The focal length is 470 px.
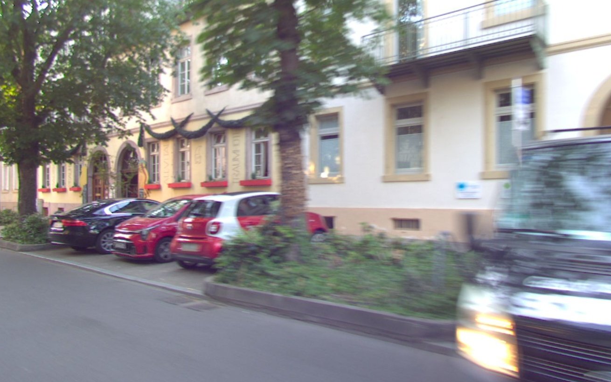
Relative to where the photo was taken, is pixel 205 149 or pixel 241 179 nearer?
pixel 241 179

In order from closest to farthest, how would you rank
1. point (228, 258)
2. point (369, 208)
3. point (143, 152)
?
point (228, 258) → point (369, 208) → point (143, 152)

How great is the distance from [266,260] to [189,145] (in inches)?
516

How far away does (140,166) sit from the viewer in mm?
22015

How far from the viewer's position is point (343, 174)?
1396cm

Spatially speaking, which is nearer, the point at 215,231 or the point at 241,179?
the point at 215,231

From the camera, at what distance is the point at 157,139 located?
2064 cm

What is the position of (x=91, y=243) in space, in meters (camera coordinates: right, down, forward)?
(-5.30, 1.28, 11.78)

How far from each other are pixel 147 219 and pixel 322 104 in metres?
6.05

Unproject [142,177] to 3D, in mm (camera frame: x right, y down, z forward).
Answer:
(-7461, -572, 21756)

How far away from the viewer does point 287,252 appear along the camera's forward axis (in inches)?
286

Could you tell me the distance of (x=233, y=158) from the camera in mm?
17466

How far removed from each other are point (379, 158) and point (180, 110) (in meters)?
10.3

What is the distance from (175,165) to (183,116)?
2.10m

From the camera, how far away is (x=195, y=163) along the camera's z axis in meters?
19.1

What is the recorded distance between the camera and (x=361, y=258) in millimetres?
8332

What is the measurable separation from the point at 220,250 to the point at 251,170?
27.7 feet

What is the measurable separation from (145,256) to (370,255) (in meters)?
4.95

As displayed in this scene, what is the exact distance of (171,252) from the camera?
953 cm

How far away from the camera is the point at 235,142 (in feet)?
56.9

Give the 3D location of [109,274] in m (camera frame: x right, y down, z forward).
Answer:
(-3.94, 1.63, 9.57)

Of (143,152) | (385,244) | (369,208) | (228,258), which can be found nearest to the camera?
(228,258)

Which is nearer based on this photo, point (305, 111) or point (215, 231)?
point (305, 111)
